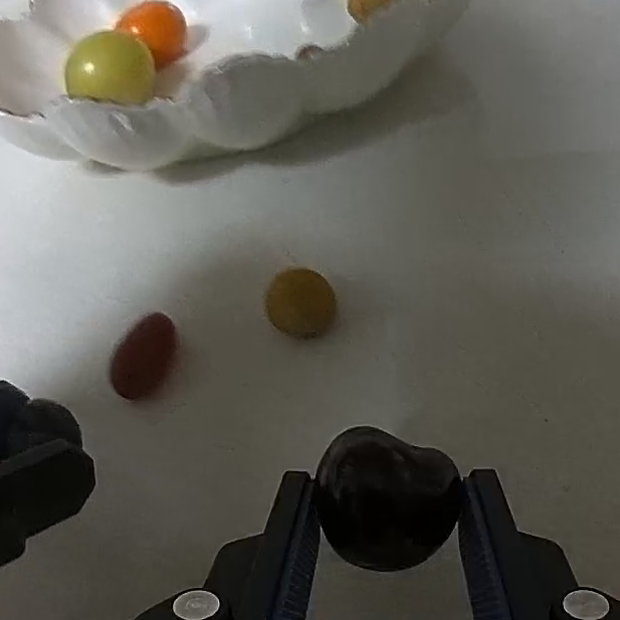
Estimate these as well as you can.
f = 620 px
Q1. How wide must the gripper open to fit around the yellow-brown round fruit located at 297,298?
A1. 2.3 cm

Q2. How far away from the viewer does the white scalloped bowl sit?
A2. 19.4 cm

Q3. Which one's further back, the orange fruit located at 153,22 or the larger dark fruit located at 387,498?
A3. the orange fruit

